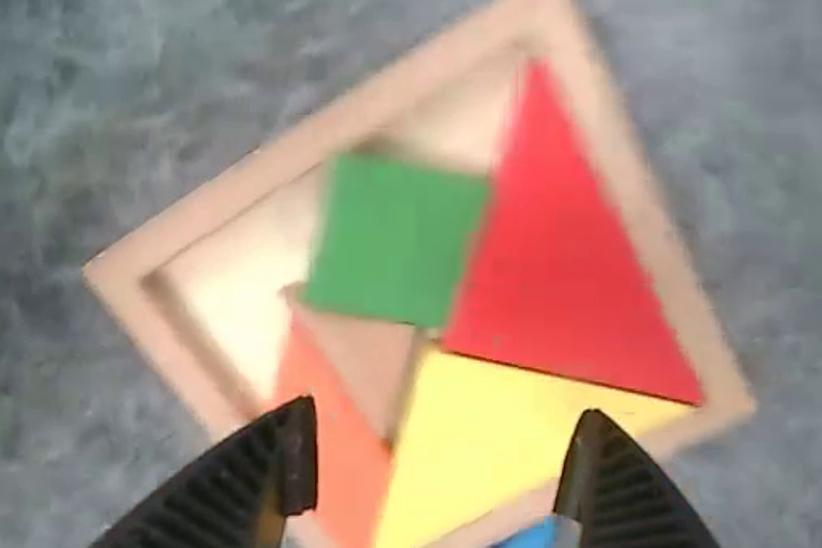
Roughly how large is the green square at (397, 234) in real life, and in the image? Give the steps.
True size ~ 3.7 cm
Edge pixels: (378, 317), (413, 166)
Size in pixels = sqrt((413 - 378)**2 + (317 - 166)**2) = 155 px
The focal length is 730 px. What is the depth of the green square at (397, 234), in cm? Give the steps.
Distance from the camera = focal length * true size / size in pixels = 730 * 3.7 / 155 = 17.4 cm
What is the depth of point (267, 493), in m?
0.103
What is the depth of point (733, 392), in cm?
18.2
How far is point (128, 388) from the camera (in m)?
0.193
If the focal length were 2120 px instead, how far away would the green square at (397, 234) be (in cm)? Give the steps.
Distance from the camera = focal length * true size / size in pixels = 2120 * 3.7 / 155 = 50.6 cm
